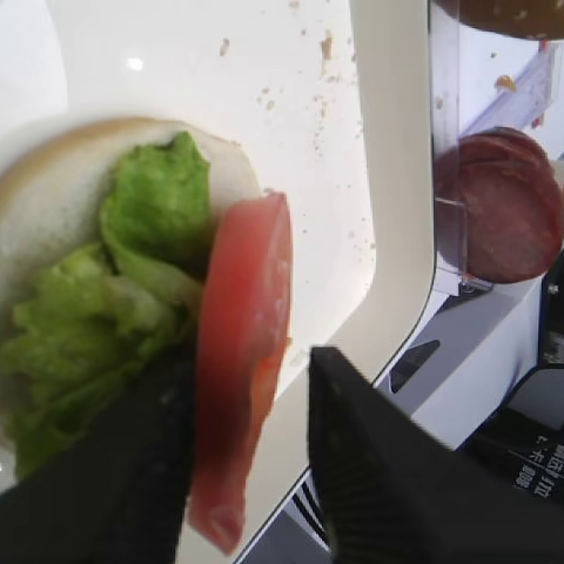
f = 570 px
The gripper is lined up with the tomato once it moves 0.2 centimetres to the left and 2.2 centimetres up.
